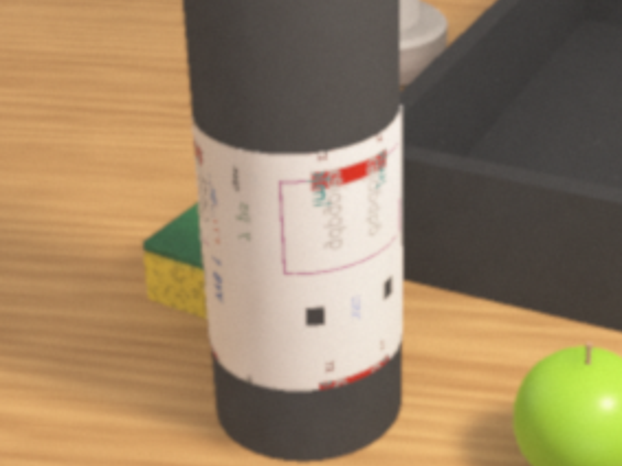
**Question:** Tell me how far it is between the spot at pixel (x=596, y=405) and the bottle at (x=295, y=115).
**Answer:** 17.4 centimetres

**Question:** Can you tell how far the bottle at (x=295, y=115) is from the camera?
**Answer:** 54.6 centimetres

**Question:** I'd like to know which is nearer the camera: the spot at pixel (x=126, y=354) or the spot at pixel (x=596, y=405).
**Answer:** the spot at pixel (x=596, y=405)

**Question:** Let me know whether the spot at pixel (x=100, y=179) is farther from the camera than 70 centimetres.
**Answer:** yes

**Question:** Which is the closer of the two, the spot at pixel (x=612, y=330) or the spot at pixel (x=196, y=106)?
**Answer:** the spot at pixel (x=196, y=106)

